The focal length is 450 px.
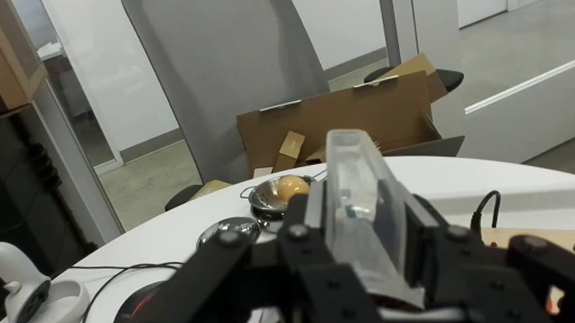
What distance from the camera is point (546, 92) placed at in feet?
7.066

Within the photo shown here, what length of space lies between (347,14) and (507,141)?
1.042 meters

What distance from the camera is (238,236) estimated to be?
0.121 metres

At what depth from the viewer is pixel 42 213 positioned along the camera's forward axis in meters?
0.952

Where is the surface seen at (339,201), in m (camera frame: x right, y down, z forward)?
(0.018, 0.014, 0.158)

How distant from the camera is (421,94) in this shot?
1026 mm

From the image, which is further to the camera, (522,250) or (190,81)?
(190,81)

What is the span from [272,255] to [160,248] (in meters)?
0.615

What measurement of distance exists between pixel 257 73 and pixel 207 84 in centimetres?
14.8

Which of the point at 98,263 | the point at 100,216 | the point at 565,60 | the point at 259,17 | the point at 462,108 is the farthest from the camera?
the point at 565,60

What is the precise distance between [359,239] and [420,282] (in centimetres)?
2.2

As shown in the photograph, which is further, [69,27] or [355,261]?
[69,27]

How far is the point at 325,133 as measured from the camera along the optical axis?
109.4 centimetres

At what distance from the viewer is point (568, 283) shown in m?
0.110

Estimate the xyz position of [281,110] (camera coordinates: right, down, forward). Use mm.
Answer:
(-16, -124, 1080)

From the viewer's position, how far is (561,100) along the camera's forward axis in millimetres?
2207

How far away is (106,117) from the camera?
9.251 feet
